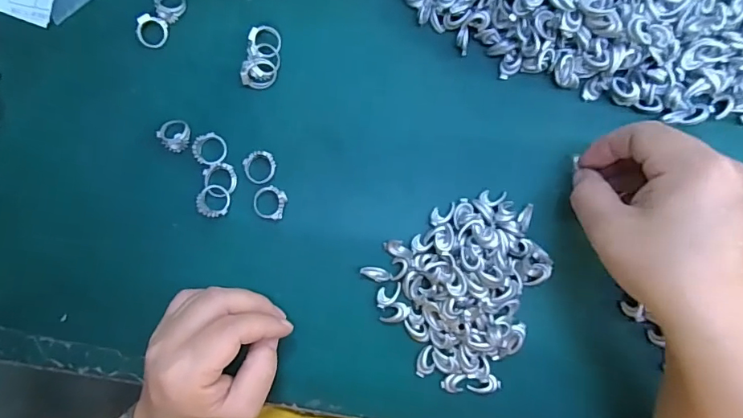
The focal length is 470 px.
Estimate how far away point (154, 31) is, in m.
0.327
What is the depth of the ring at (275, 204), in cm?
31.9
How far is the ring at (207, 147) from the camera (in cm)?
32.3
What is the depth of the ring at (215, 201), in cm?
32.0
